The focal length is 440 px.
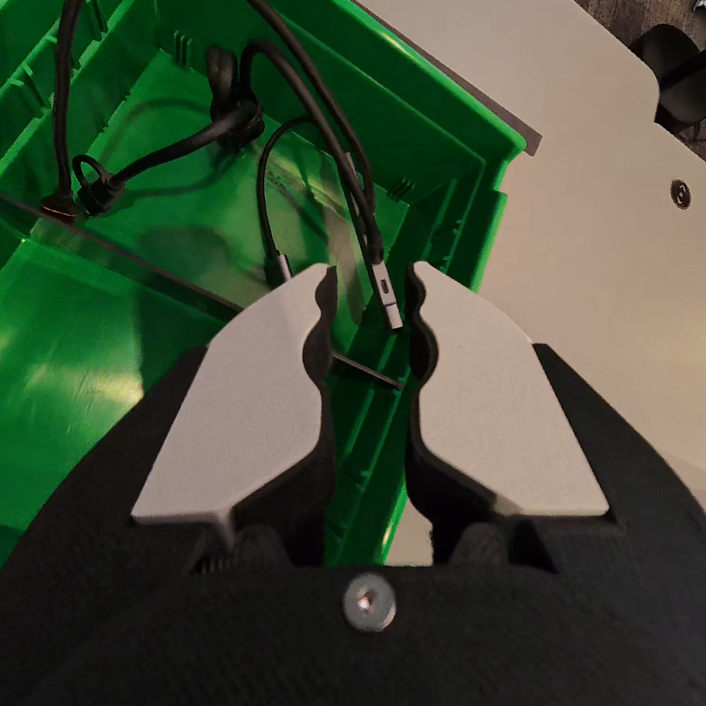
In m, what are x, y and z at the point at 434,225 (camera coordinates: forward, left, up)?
(0.256, -0.050, 0.080)

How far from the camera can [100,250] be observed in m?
0.190

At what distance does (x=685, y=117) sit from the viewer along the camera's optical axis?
53.71 inches

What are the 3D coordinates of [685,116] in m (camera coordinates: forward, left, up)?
(1.364, -1.152, 0.830)

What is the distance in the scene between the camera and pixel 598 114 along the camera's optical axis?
37.4 cm

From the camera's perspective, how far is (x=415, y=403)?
0.083 m

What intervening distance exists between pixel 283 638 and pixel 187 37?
0.285 m

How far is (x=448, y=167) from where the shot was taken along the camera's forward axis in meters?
0.253

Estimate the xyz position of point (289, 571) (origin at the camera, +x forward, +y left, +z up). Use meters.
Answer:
(0.058, 0.007, -0.025)

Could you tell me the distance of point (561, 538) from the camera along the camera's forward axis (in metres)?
0.063

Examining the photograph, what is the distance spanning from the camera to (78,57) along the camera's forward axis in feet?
0.616

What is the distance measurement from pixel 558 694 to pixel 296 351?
66 millimetres

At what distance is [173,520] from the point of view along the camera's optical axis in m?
0.068

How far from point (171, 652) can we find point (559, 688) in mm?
40

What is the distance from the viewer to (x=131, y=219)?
0.798 feet

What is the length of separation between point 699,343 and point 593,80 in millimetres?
300
